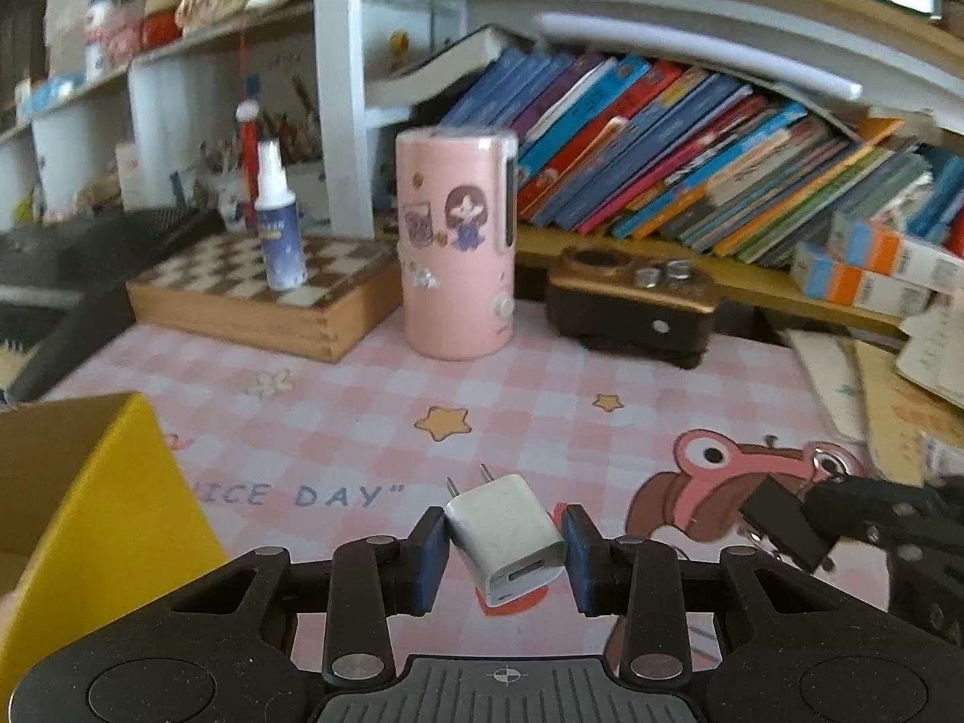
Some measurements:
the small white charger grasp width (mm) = 25
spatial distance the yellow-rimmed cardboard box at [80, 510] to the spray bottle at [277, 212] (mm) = 287
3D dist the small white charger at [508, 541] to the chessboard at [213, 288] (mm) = 379
